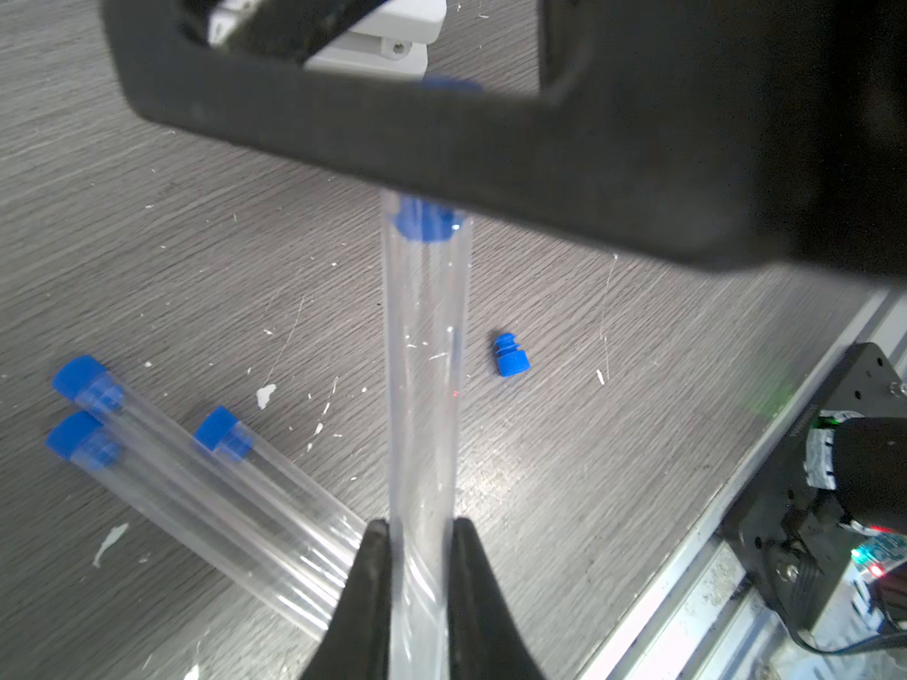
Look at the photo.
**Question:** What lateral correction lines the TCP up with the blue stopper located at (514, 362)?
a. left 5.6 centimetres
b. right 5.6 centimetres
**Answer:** b

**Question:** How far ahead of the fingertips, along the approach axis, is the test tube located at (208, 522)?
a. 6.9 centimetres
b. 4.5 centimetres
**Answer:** b

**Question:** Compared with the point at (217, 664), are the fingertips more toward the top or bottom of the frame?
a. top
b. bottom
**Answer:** a

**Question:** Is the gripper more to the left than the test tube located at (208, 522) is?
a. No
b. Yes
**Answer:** a

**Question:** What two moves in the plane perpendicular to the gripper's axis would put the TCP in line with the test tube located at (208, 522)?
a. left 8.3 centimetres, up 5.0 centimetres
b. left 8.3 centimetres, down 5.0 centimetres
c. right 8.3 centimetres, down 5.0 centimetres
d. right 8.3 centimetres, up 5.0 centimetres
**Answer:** b

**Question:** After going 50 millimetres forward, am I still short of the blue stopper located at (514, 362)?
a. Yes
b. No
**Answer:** a

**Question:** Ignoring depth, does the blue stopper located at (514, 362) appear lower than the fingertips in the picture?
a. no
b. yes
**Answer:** a

